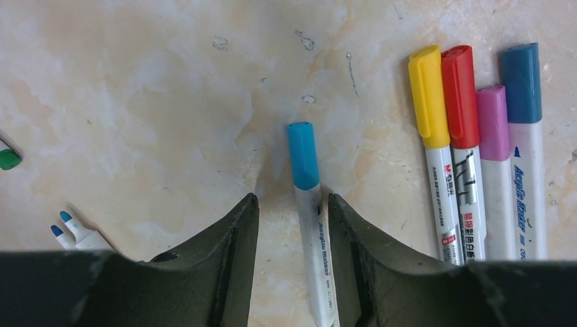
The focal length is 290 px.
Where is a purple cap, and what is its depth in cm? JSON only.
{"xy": [491, 103], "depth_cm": 11.9}
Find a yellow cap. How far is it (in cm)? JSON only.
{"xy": [425, 78], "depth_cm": 11.7}
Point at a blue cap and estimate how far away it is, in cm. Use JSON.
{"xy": [520, 57], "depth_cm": 11.3}
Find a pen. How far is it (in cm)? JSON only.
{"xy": [459, 97], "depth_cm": 11.8}
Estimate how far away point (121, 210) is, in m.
0.168
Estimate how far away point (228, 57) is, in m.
0.134
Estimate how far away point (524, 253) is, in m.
0.139
